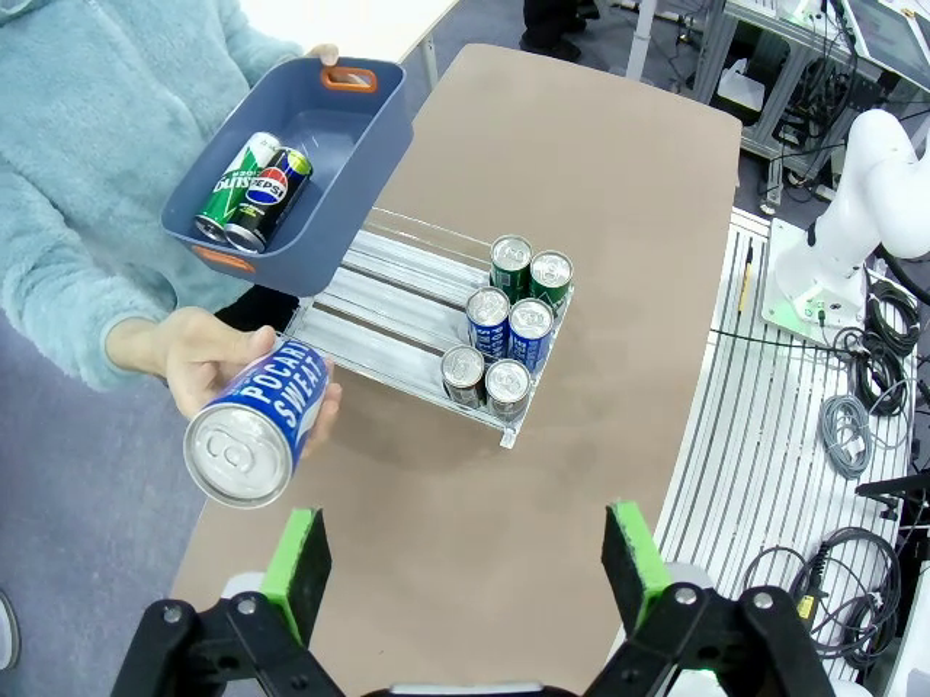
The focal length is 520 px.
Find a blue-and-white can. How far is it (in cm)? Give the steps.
Pixel: (531, 315)
Edge pixels: (511, 335), (550, 336)
Apparent span = sqrt((550 - 511)^2 + (336 - 335)^2) = 39 px
True span ≈ 4.5 cm
Distance from the camera = focal length * true span / apparent span = 520 * 4.5 / 39 = 60.0 cm
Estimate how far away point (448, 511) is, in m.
0.665
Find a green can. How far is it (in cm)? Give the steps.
Pixel: (512, 253)
Edge pixels: (491, 270), (529, 270)
Apparent span = 529 - 491 = 38 px
True span ≈ 4.6 cm
Distance from the camera = focal length * true span / apparent span = 520 * 4.6 / 38 = 62.9 cm
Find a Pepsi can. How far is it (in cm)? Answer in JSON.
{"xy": [272, 189], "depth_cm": 51.2}
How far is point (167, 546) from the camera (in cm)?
149.2
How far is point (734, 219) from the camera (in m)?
0.955
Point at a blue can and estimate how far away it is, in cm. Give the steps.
Pixel: (488, 305)
Edge pixels: (470, 324), (507, 324)
Apparent span = 507 - 470 = 37 px
True span ≈ 4.4 cm
Distance from the camera = focal length * true span / apparent span = 520 * 4.4 / 37 = 61.8 cm
